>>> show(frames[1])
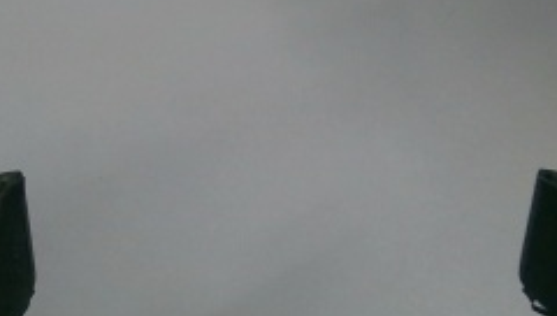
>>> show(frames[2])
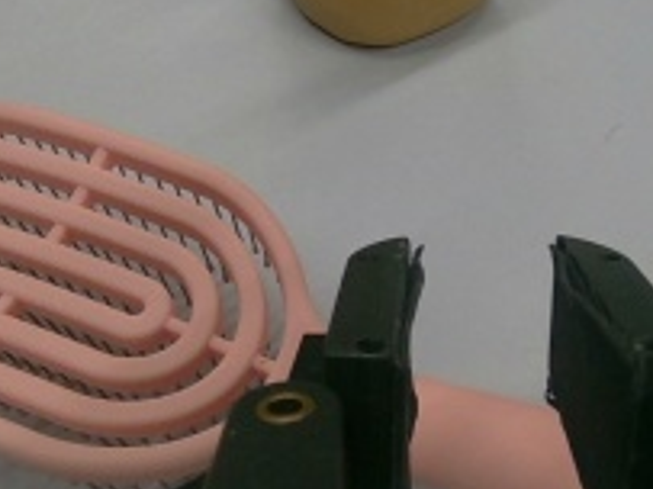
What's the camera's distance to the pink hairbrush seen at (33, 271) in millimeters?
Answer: 160 mm
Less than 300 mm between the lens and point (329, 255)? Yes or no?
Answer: Yes
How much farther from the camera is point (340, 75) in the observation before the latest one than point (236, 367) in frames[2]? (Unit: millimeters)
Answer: 99 mm
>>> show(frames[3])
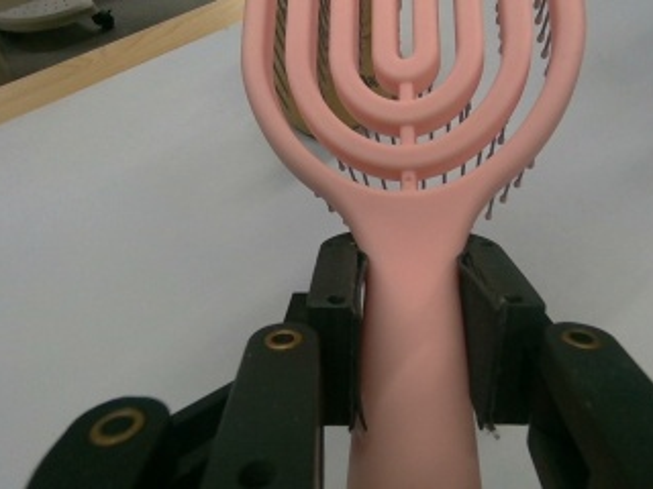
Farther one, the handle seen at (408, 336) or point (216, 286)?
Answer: Point (216, 286)
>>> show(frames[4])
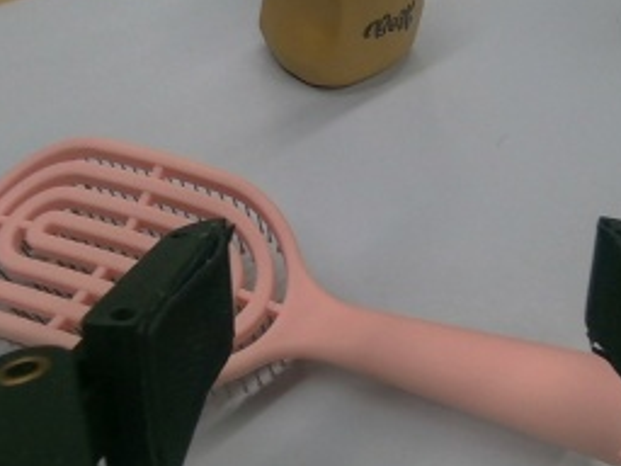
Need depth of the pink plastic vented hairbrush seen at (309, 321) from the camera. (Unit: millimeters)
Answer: 166 mm
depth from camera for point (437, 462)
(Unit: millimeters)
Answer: 163 mm
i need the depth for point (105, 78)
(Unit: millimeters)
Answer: 272 mm
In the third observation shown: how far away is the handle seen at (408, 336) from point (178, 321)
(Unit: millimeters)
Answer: 168 mm
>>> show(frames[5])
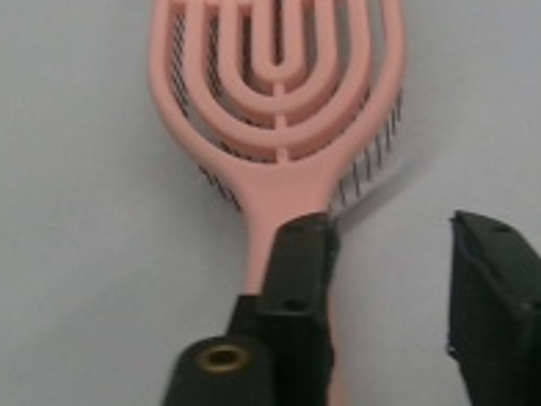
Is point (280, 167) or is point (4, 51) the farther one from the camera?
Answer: Point (4, 51)
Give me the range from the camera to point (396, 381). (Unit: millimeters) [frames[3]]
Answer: 76 mm
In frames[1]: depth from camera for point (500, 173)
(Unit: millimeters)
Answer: 219 mm
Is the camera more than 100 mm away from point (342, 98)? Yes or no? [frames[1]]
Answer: Yes
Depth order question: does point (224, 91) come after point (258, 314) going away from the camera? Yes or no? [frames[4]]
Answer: Yes
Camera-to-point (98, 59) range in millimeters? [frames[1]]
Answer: 222 mm
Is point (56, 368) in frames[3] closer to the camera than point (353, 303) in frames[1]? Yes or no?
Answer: No
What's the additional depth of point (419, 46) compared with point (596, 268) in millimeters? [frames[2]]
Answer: 165 mm
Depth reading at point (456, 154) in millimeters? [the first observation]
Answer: 222 mm
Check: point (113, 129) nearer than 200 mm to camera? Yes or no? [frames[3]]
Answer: No
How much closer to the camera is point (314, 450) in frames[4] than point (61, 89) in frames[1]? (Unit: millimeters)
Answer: 39 mm
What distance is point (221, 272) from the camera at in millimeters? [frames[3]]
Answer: 233 mm
